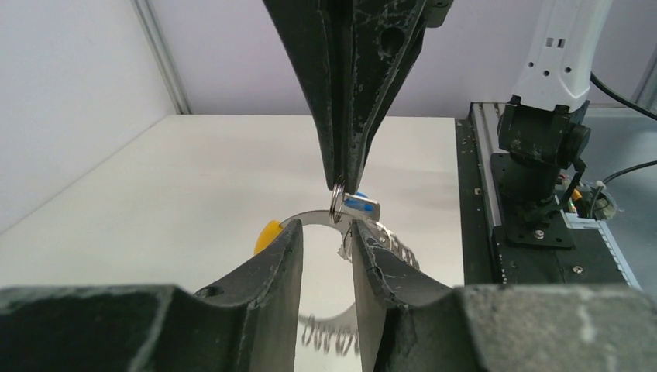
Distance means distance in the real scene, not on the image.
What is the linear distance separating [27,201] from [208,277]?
0.403 m

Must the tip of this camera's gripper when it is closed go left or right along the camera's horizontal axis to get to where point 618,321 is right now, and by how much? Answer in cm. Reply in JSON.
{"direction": "right", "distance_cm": 2.9}

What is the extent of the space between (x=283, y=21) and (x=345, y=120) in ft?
0.135

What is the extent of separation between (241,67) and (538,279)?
0.726 m

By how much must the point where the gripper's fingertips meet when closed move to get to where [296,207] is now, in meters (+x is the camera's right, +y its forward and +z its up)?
(-0.050, 0.356, -0.011)

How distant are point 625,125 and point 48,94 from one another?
3.361ft

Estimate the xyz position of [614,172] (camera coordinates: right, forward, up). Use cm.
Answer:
(41.9, 48.8, 2.4)

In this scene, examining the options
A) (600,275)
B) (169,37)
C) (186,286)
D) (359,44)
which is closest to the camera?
(359,44)

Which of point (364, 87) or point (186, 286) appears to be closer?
point (364, 87)

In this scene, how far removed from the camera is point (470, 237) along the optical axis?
1.410 ft

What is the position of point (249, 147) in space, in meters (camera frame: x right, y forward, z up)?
(-0.164, 0.673, 0.082)

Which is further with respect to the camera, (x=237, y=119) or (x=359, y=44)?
(x=237, y=119)

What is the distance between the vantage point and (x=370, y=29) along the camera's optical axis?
9.8 cm

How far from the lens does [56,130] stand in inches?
23.60

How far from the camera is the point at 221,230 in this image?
1.579 feet

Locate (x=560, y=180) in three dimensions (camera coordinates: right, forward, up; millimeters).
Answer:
(332, 479, 12)

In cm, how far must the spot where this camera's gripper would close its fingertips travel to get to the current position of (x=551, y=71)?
32.6

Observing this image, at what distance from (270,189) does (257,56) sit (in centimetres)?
37.9

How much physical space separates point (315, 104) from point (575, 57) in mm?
332

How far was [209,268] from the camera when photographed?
0.426 meters

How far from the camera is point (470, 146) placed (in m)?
0.607

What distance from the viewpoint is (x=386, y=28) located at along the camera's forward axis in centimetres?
9.8

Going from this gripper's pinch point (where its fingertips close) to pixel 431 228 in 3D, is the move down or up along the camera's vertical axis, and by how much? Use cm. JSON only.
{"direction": "down", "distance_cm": 3.5}

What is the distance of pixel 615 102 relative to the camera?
0.644m

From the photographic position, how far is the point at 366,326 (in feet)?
0.298

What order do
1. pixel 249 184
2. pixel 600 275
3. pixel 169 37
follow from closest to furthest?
pixel 600 275 → pixel 249 184 → pixel 169 37
